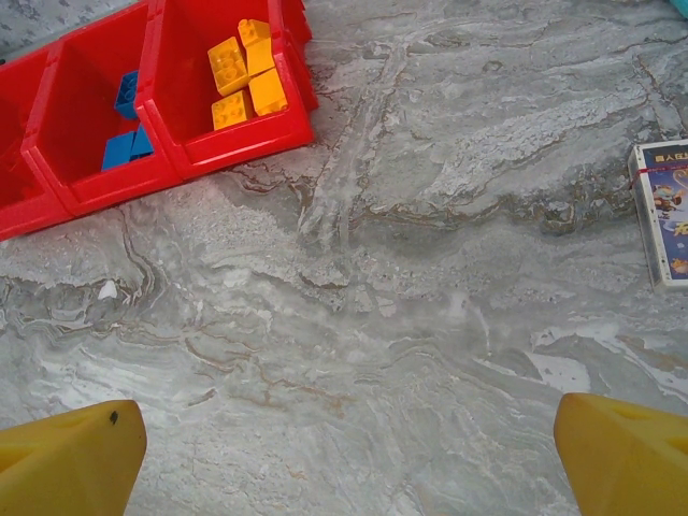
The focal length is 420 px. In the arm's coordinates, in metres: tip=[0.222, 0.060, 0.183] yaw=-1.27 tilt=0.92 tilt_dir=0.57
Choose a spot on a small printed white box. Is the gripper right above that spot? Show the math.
Small printed white box: pixel (661, 213)
Where the gripper would land: (448, 437)
Gap right in the image ≈ 0.133 m
Gap up in the image ≈ 0.111 m
Image right, in the arm's axes = (cos(yaw), sin(yaw)) = (cos(-1.27), sin(-1.27)) = (0.296, -0.955)
Image up, in the arm's axes = (-sin(yaw), cos(yaw)) = (0.955, 0.296)
Move = gap right × image right + gap up × image up = 0.133 × (0.296, -0.955) + 0.111 × (0.955, 0.296) = (0.145, -0.094) m
Goal = tip + move = (0.222, 0.060) + (0.145, -0.094) = (0.367, -0.034) m
Distance to move = √(0.145² + (-0.094)²) = 0.173 m
Lined up (within 0.02 m)? 0.173 ≥ 0.02, so no
